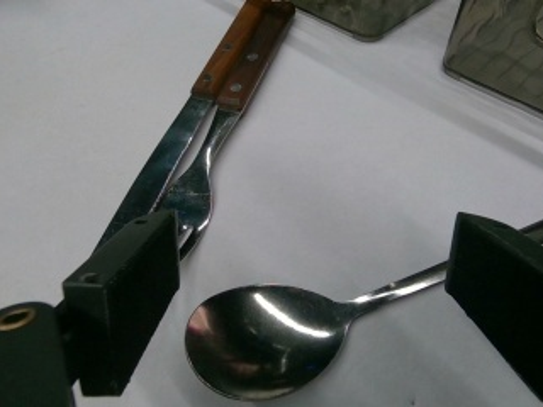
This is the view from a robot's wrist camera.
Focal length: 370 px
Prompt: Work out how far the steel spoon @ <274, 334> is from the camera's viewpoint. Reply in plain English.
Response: Measured from the camera, the steel spoon @ <274, 334> is 0.108 metres away.

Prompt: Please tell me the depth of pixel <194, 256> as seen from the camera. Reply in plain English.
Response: From the lens, pixel <194, 256> is about 0.139 metres away.

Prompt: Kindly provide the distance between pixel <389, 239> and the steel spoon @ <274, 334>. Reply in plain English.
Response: The 3D distance between pixel <389, 239> and the steel spoon @ <274, 334> comes to 0.058 metres.

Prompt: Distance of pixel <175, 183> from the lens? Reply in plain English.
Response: In this image, the depth of pixel <175, 183> is roughly 0.155 metres.

